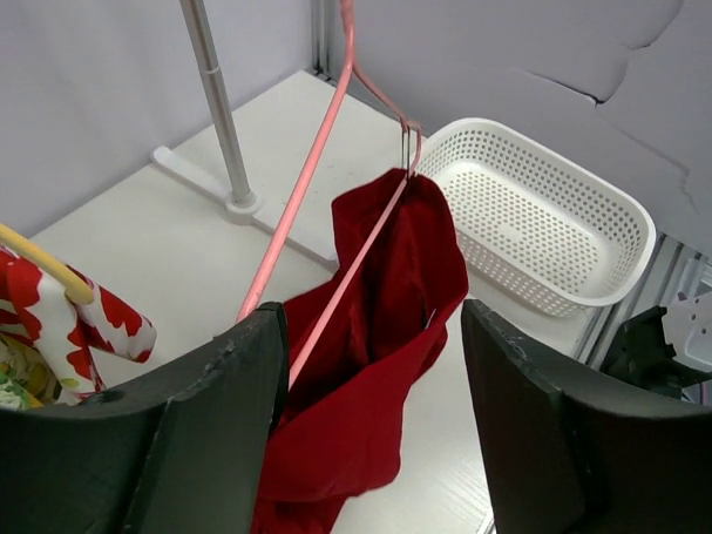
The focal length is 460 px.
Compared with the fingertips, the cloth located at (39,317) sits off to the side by 166 millimeters left.
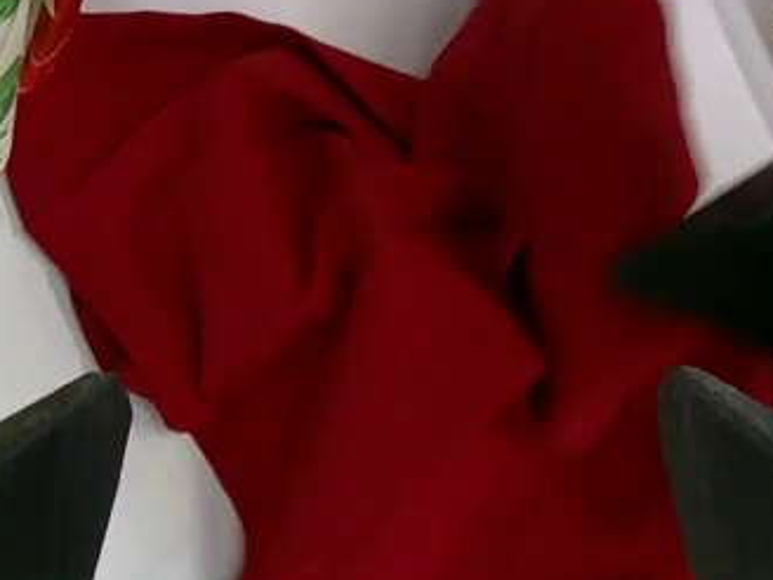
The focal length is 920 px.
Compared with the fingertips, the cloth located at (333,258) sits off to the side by 27 millimeters left.
